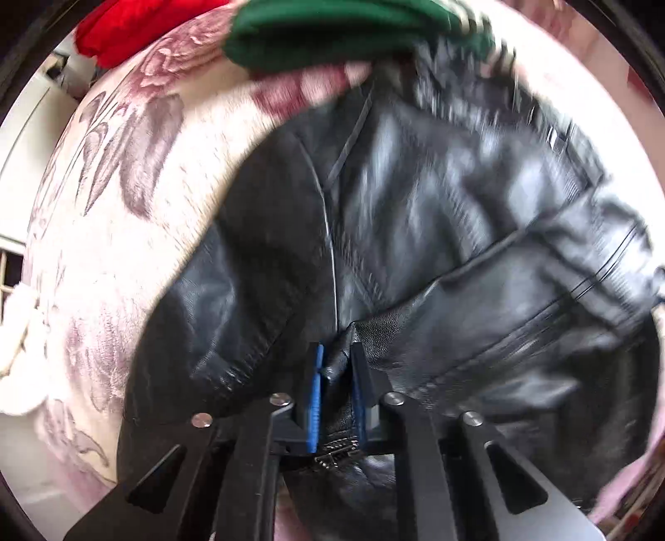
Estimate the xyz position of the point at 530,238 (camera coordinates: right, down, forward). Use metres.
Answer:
(0.160, -0.039, 0.157)

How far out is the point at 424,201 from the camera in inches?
6.40

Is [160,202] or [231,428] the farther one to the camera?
[160,202]

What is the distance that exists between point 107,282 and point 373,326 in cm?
27.7

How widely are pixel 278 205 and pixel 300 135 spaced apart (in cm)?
7.1

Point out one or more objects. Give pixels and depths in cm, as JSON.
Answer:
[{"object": "black leather jacket", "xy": [437, 232], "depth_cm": 16.1}, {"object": "fleece blanket", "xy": [137, 217], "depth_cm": 21.5}]

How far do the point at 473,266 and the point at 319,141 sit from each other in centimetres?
15.2

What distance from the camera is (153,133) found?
0.234 m

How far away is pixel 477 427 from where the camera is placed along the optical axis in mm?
62

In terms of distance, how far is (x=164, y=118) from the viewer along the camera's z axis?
23.6cm

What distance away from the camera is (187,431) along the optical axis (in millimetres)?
60

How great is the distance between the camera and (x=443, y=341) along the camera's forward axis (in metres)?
0.156

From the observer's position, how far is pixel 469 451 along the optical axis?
2.10 inches

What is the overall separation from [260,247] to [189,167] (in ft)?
0.446

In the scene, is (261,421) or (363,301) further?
(363,301)

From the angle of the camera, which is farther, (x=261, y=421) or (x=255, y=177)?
(x=255, y=177)

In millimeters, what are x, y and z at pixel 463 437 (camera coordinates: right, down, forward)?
(40, 45, 60)

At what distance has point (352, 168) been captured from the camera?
17.1 centimetres
